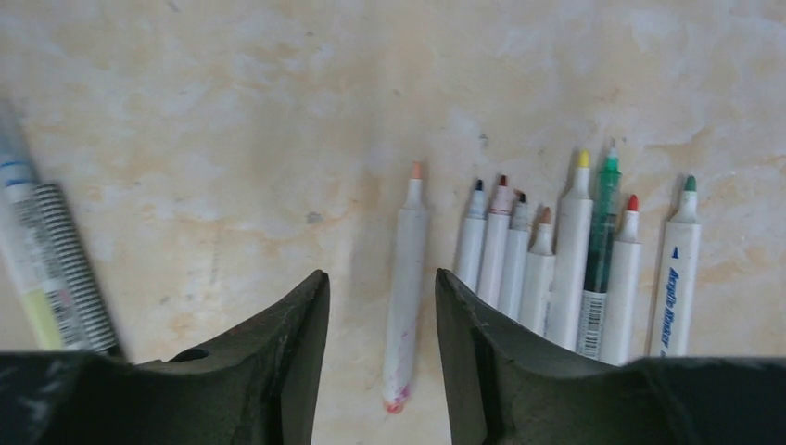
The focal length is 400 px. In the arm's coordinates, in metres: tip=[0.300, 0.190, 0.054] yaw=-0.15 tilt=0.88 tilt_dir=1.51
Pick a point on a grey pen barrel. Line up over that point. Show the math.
Grey pen barrel: at (47, 192)
Where the gripper would land: (391, 270)
Gap right in the picture ≈ -0.167 m
Gap up in the picture ≈ 0.035 m
Picture right, in the arm's axes = (cos(yaw), sin(yaw)) = (cos(-0.15), sin(-0.15)) = (0.989, -0.149)
Picture up, in the arm's axes = (-sin(yaw), cos(yaw)) = (0.149, 0.989)
Move = gap right × picture right + gap up × picture up = -0.167 × (0.989, -0.149) + 0.035 × (0.149, 0.989) = (-0.160, 0.059) m
Target = tip + move = (0.300, 0.190) + (-0.160, 0.059) = (0.140, 0.249) m
Distance to move = √((-0.160)² + 0.059²) = 0.171 m
Lined up before the move (within 0.02 m)? 0.171 ≥ 0.02, so no
